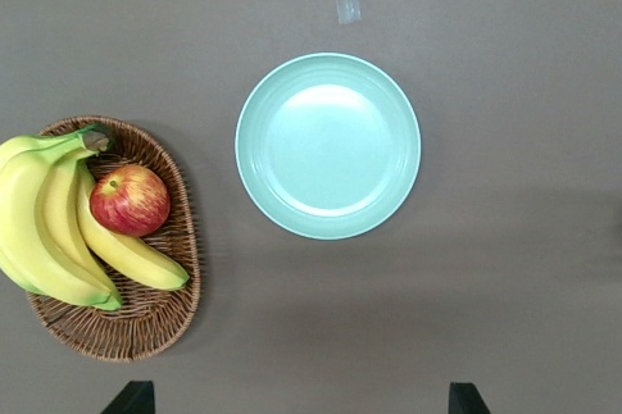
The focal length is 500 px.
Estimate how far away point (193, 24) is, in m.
0.541
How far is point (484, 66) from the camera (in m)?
0.533
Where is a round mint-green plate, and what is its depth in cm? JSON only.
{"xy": [326, 142], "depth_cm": 54.9}
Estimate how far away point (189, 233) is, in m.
0.548
